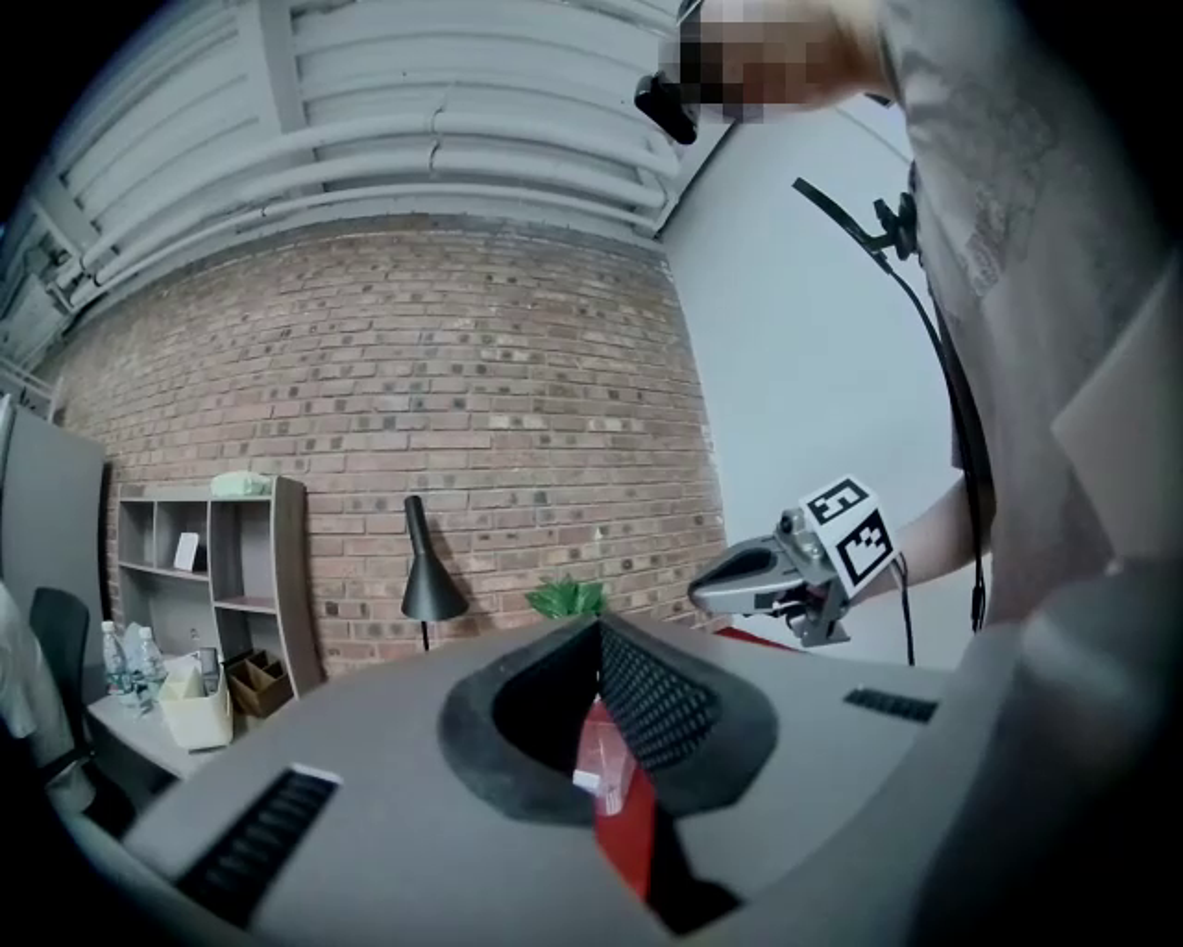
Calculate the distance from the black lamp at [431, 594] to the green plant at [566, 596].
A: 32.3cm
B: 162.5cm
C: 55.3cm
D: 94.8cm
A
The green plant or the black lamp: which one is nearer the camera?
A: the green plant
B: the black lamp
B
